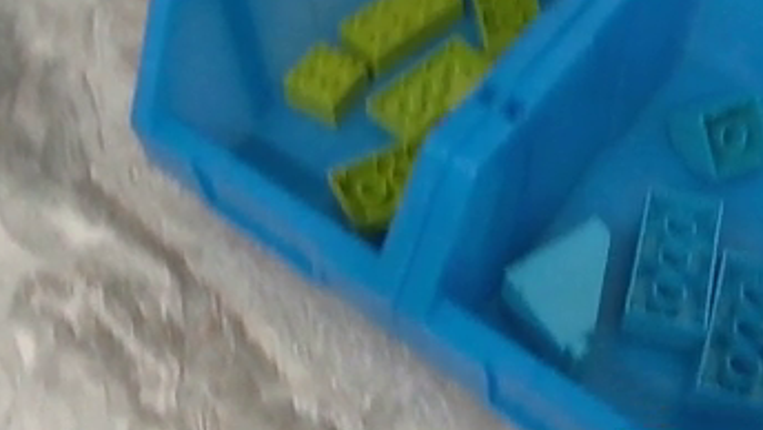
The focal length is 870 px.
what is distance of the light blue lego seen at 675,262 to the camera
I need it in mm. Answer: That's 362 millimeters.
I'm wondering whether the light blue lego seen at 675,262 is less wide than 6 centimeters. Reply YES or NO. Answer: YES
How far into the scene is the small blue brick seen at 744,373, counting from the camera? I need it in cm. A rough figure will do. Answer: It's about 33 centimeters away.
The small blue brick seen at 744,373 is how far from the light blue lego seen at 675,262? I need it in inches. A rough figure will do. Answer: roughly 2 inches
